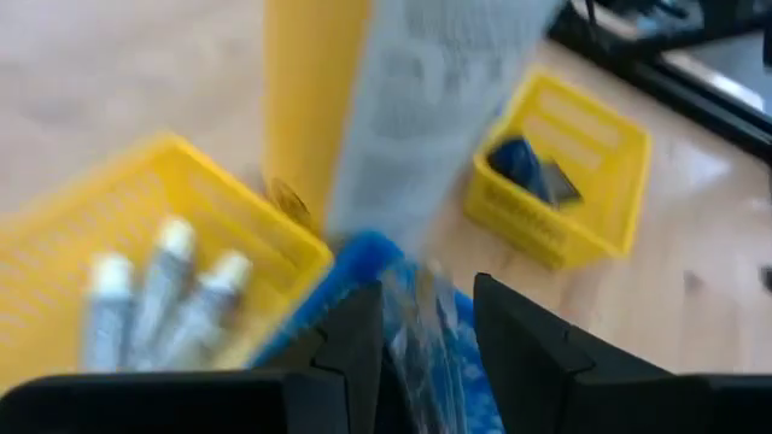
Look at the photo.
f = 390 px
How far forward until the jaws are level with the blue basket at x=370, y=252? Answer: 9 centimeters
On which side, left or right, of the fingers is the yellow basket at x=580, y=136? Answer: Right
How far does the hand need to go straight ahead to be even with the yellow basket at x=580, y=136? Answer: 25 centimeters
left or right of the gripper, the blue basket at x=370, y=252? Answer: Left
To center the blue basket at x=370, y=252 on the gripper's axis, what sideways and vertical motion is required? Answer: Left by 2 centimeters and down by 3 centimeters
